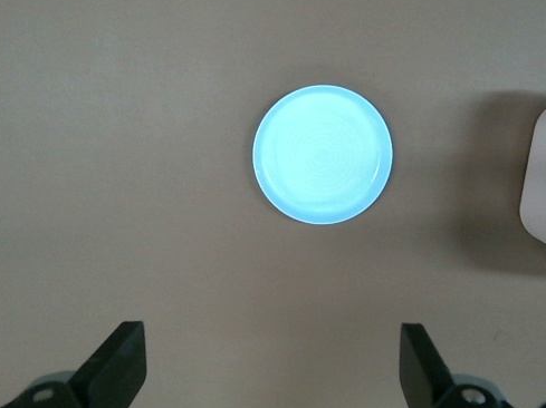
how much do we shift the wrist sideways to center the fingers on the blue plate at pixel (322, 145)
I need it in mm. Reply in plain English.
Measured sideways from the fingers, the position of the blue plate is 40 mm right.
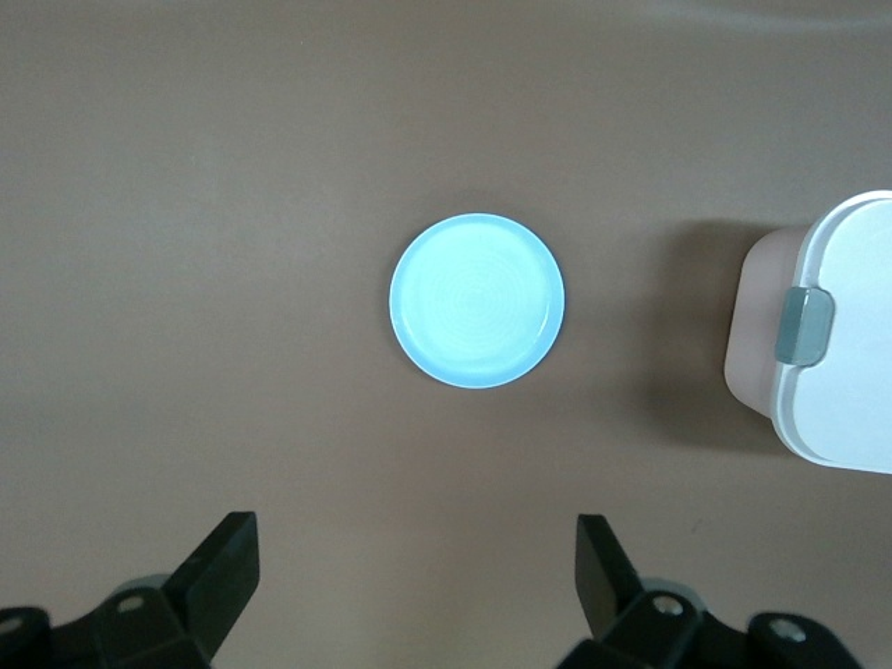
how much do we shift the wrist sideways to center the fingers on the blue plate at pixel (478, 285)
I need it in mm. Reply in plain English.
Measured sideways from the fingers, the position of the blue plate is 40 mm right.
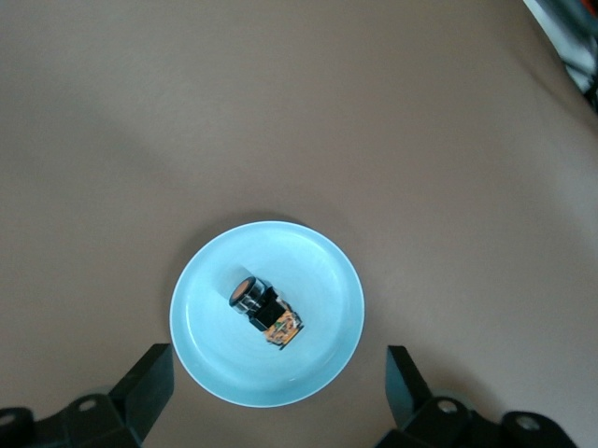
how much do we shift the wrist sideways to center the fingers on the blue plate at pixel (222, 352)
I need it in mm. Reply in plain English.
Measured sideways from the fingers, the position of the blue plate is 69 mm left.
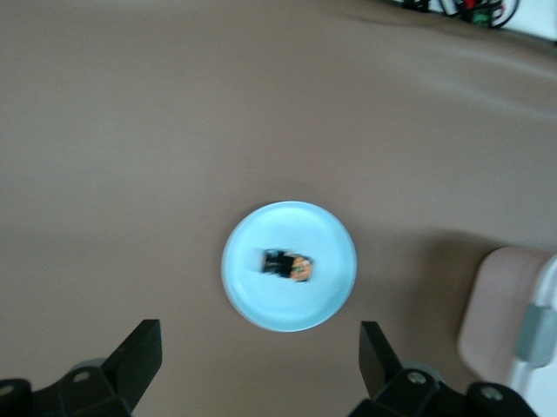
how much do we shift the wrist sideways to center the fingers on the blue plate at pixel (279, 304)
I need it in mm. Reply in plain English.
Measured sideways from the fingers, the position of the blue plate is 8 mm right.
